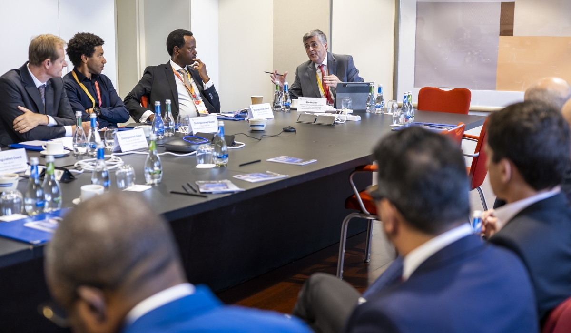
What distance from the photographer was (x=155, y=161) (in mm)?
2107

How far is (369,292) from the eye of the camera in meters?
1.39

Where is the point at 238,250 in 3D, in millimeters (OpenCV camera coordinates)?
(-267, 474, 3023)

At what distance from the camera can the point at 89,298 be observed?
2.34ft

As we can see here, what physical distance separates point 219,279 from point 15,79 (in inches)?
73.8

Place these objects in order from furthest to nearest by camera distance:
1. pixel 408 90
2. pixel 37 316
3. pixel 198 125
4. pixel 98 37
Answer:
pixel 408 90, pixel 98 37, pixel 198 125, pixel 37 316

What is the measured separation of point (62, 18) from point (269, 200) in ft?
10.6

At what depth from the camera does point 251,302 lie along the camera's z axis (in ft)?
9.33

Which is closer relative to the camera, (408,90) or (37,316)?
(37,316)

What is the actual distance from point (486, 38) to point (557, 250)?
5577 mm

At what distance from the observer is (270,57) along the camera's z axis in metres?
7.38

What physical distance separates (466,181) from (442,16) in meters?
5.97

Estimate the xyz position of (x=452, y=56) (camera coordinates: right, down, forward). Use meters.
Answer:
(2.03, -1.34, 6.52)

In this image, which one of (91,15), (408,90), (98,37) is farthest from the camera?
(408,90)

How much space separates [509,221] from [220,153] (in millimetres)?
1386

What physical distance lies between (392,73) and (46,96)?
4.47 m

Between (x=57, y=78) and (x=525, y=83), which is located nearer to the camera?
(x=57, y=78)

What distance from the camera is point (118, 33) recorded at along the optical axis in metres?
7.46

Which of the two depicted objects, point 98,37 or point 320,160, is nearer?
point 320,160

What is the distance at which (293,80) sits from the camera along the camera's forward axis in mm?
7164

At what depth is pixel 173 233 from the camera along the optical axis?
2586 millimetres

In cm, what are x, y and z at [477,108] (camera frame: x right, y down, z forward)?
(229, -69, 638)

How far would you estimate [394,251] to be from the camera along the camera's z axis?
3.65 meters
